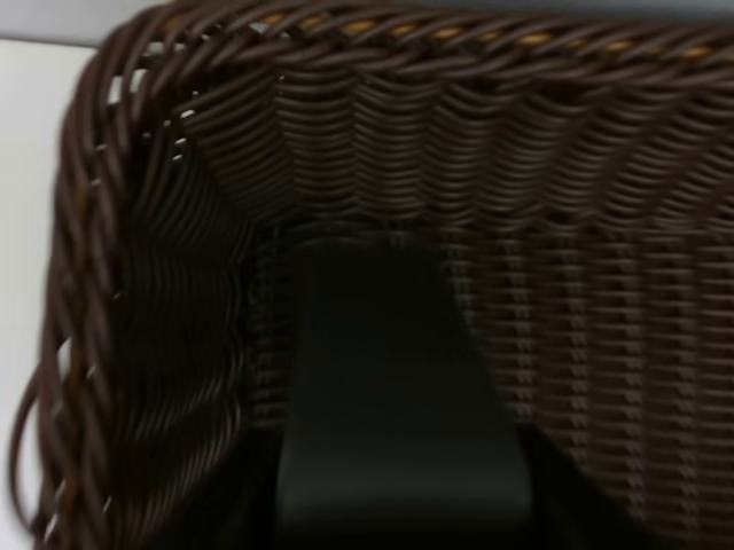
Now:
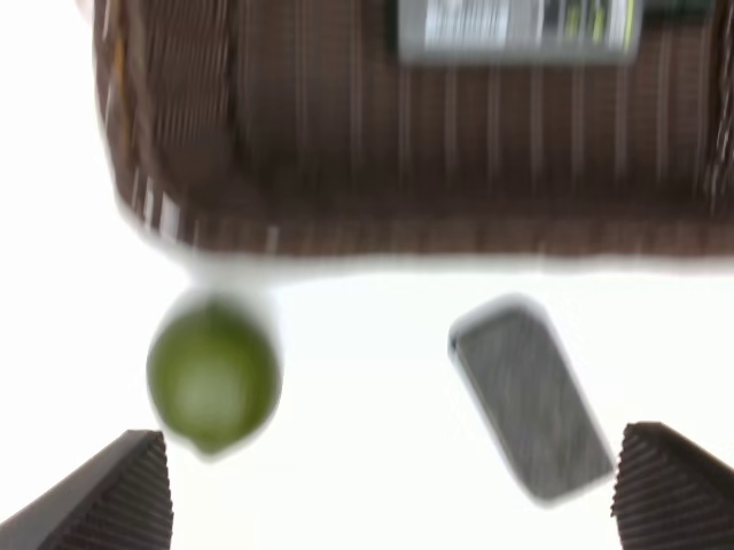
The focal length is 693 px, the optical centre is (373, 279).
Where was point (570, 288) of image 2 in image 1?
out of view
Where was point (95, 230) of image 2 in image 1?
out of view
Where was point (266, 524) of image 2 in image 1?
out of view
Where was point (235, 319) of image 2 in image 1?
out of view
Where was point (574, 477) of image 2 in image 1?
out of view
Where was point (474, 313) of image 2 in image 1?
out of view
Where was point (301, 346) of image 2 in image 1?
out of view
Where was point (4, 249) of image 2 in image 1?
out of view
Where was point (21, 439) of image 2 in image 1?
out of view
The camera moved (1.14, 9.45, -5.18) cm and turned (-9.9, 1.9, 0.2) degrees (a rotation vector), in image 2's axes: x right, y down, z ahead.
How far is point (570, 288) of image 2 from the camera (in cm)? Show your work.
In image 1: out of view, so can't triangulate
Estimated depth ≈ 36.5 cm
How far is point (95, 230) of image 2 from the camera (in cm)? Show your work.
In image 1: out of view, so can't triangulate
Estimated depth ≈ 31.9 cm
